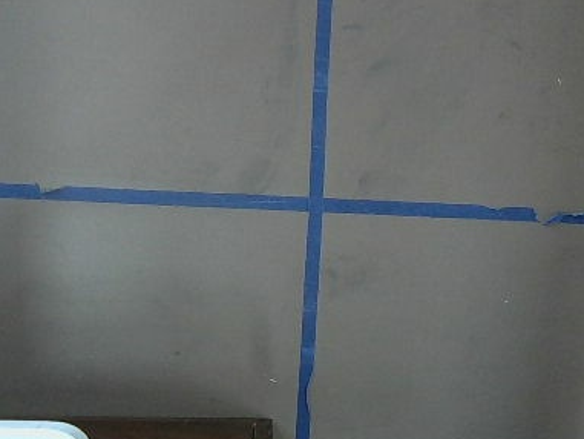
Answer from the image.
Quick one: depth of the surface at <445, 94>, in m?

0.490 m

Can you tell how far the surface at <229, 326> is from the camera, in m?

0.499 m

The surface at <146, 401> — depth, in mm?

501 mm

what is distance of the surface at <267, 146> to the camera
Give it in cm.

49.2 cm

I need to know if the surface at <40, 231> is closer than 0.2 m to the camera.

No

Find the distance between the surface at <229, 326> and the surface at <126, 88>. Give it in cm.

17.8 cm

